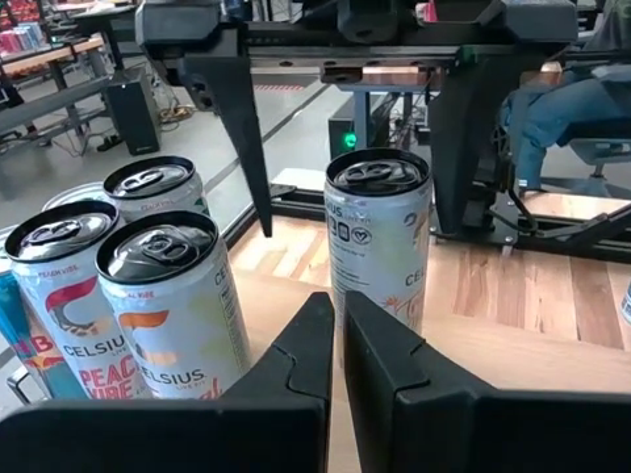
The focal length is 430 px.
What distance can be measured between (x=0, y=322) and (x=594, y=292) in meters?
0.63

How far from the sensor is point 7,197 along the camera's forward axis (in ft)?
9.59

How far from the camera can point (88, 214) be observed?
0.21 meters

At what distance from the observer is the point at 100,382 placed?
0.22 meters

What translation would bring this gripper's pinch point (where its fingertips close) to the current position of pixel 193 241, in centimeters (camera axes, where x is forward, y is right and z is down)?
(7.7, -5.9, -1.8)

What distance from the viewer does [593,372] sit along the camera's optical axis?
0.959 ft

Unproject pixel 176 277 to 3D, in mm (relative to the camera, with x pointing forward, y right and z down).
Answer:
(165, -55, 16)

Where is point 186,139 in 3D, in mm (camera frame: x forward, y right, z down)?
(3608, -1114, -830)

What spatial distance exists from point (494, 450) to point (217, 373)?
0.18 metres

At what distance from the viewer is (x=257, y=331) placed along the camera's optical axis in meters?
0.35

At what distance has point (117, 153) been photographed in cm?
349.0

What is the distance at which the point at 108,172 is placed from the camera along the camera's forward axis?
317.2 cm

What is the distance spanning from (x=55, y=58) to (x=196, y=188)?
3.64 m

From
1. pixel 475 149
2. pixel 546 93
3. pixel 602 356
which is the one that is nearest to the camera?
pixel 475 149

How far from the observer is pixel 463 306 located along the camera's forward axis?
556 mm

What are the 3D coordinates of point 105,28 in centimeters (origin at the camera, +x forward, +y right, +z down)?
(376.6, -190.8, -189.7)

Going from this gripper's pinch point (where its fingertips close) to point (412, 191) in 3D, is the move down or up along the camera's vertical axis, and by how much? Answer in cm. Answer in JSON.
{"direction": "up", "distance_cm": 4.2}

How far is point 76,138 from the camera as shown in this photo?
3741 mm

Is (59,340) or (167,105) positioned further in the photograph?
(167,105)

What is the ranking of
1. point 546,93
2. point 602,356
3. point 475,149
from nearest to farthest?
point 475,149 → point 602,356 → point 546,93

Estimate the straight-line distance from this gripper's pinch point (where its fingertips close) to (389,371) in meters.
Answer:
0.04

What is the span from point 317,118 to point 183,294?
146.25 inches

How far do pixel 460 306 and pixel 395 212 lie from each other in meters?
0.38

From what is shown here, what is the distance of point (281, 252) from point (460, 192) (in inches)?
19.78

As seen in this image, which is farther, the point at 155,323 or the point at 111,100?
the point at 111,100

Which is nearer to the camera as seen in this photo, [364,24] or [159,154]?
[364,24]

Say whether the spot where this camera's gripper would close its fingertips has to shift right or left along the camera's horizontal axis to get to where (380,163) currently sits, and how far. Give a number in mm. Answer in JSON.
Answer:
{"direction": "right", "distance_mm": 30}
